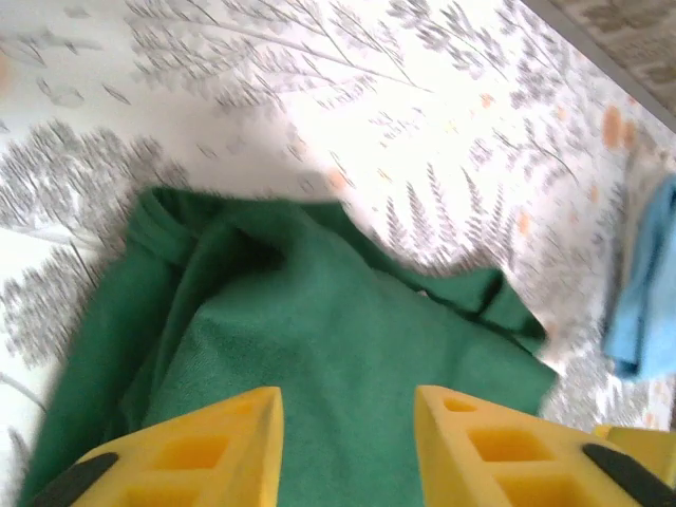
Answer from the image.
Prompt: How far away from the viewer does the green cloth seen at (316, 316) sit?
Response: Around 15.9 cm.

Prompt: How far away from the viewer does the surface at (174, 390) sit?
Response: Around 12.7 cm.

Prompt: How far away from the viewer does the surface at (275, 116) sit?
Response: Around 18.2 cm.

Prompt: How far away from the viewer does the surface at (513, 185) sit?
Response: Around 29.5 cm.

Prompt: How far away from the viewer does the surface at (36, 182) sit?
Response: Around 13.5 cm.

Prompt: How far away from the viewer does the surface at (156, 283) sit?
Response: Around 15.2 cm.

